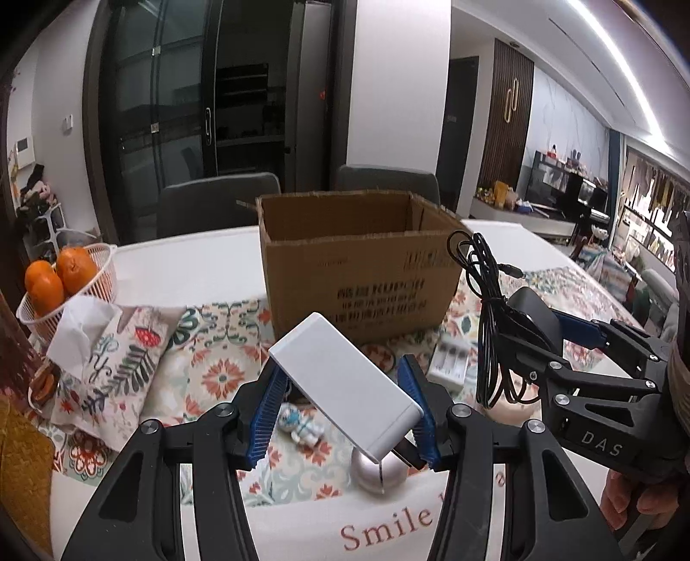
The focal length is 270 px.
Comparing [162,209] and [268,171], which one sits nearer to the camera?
[162,209]

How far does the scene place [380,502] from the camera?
0.18m

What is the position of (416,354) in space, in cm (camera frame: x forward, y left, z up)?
(32.2, -9.5, -7.8)

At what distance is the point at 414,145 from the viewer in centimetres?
134.8

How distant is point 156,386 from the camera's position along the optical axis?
248 millimetres

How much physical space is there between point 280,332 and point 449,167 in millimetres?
3374

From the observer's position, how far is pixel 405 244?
0.25 meters

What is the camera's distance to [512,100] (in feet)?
5.79

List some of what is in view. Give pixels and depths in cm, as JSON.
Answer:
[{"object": "white rectangular block", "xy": [345, 384], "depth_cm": 8.1}]

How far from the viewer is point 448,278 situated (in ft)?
0.97

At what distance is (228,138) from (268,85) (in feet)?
2.72

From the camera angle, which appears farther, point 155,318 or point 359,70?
point 359,70

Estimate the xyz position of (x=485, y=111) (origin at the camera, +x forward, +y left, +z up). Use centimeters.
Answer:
(198.9, -150.0, 191.1)

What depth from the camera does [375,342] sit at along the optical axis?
33.4 centimetres

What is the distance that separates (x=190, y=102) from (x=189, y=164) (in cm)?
37.4

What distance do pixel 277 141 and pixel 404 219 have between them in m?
3.01

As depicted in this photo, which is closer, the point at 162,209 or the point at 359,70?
the point at 162,209

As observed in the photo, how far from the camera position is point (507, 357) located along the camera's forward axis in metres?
0.13
